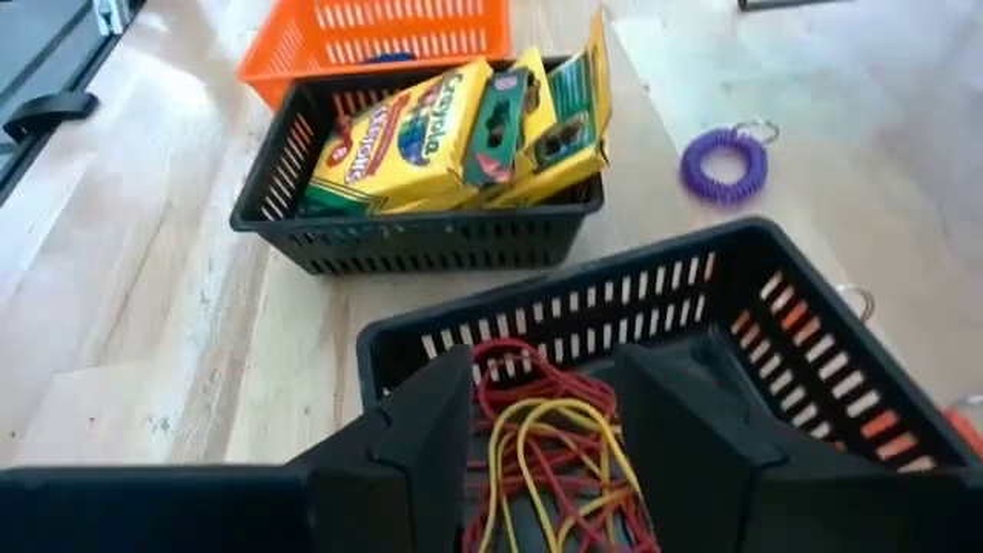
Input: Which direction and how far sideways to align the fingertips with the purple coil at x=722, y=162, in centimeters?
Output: right by 11.8
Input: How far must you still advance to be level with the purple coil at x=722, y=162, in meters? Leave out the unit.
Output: 0.187
